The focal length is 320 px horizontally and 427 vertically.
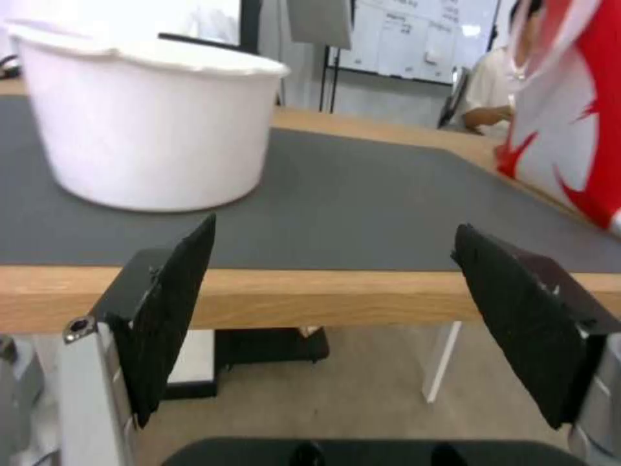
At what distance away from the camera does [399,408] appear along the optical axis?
1174 millimetres

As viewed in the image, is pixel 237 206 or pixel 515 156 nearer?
pixel 237 206

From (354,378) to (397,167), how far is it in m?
0.91

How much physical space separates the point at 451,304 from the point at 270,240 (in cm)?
16.0

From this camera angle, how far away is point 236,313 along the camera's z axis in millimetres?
227

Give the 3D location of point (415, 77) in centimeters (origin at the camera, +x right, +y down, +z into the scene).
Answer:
(100.0, -110.9, 297.1)

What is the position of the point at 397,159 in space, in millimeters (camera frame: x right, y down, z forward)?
(149, -95, 537)

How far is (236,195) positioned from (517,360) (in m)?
0.26

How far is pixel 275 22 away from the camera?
2786 millimetres

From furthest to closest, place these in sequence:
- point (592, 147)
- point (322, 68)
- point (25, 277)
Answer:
point (322, 68)
point (592, 147)
point (25, 277)

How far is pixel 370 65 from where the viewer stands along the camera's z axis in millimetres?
2830

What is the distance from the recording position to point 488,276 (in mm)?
110

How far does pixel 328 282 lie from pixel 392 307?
0.194 feet

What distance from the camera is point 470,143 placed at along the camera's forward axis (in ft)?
2.62

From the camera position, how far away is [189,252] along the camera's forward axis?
0.349 ft

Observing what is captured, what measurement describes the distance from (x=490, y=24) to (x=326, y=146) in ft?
10.82

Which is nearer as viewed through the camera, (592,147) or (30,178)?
(30,178)

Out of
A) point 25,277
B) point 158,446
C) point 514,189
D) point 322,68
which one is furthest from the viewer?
point 322,68

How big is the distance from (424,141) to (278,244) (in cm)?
56.8

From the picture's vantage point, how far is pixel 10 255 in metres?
0.20

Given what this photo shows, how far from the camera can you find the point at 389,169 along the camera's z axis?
1.599ft

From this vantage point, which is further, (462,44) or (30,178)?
(462,44)

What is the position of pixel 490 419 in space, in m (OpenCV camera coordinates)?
(0.693, 0.535, 1.194)
